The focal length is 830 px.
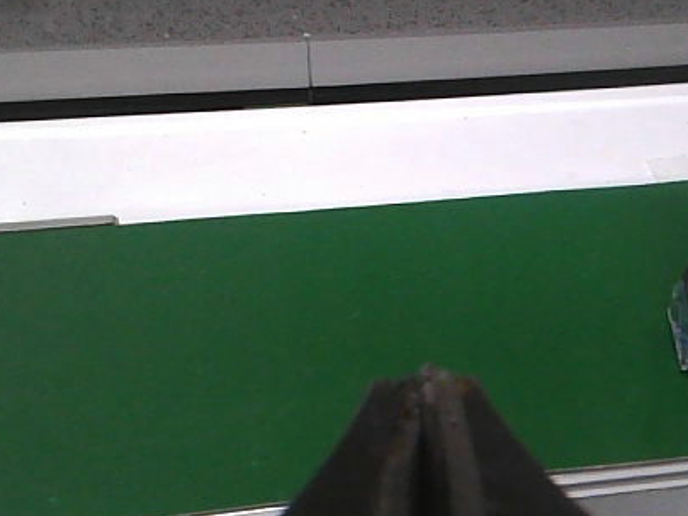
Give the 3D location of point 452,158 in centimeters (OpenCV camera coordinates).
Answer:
(6.9, -6.3, 52.1)

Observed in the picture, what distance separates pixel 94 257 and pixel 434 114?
25.5cm

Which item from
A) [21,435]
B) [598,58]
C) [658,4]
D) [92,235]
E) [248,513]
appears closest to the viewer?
[248,513]

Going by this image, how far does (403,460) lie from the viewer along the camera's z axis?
0.092 meters

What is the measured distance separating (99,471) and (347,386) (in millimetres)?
96

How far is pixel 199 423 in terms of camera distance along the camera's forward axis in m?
0.328

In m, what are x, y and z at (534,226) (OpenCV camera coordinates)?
(0.091, -0.015, 0.390)

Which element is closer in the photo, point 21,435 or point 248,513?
point 248,513

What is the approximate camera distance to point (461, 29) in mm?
524

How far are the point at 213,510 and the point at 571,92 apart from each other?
1.266ft

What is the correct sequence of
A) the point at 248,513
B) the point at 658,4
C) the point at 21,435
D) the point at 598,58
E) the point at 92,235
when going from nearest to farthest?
the point at 248,513 → the point at 21,435 → the point at 92,235 → the point at 658,4 → the point at 598,58

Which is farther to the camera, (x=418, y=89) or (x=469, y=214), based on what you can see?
(x=418, y=89)

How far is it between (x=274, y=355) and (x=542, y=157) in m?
0.254

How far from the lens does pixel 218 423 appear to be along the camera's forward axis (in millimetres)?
328

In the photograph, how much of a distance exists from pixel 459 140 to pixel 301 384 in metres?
0.250

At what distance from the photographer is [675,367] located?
1.090 ft

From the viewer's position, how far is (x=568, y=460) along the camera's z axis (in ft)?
1.009

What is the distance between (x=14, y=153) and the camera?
53.2cm

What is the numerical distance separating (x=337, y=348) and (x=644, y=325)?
0.431 feet

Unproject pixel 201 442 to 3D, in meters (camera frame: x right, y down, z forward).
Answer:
(-0.053, 0.069, 0.323)

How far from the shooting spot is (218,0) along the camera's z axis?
49.6 cm

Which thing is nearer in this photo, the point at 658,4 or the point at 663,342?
the point at 663,342

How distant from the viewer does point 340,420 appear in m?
0.326
